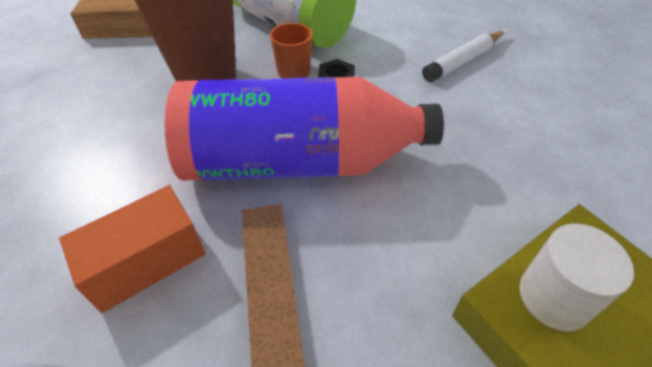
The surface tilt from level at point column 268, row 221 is 0°.
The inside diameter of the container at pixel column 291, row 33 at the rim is 3.4 centimetres.
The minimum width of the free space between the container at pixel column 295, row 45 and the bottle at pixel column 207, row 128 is 6.1 centimetres.
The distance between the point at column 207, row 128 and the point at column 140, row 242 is 7.7 centimetres.
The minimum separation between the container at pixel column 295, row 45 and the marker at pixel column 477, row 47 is 10.4 centimetres.
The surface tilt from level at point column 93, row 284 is 90°.
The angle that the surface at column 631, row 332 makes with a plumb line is 90°.
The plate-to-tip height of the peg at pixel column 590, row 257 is 4.2 centimetres.
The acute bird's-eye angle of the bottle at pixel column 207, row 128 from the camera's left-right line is 2°.
